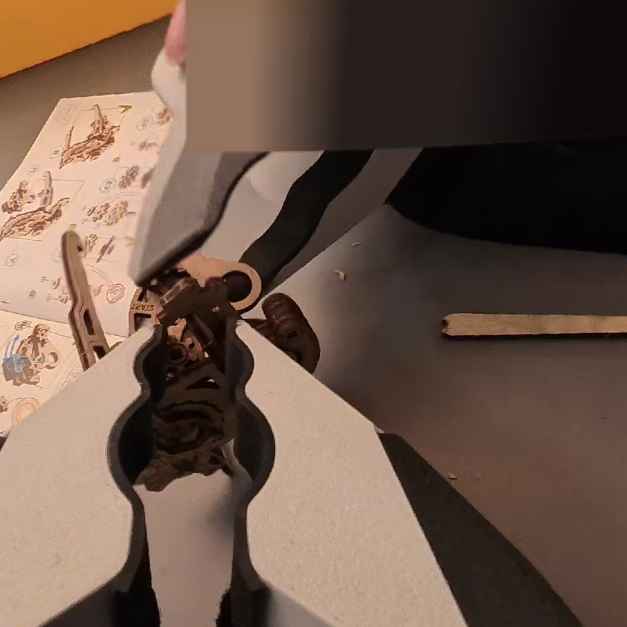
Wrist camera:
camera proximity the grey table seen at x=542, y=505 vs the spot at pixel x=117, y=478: the spot at pixel x=117, y=478
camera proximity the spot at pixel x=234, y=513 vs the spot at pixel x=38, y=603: the spot at pixel x=38, y=603
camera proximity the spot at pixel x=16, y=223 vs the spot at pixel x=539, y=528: the spot at pixel x=539, y=528
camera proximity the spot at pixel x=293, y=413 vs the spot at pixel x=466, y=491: the spot at pixel x=293, y=413
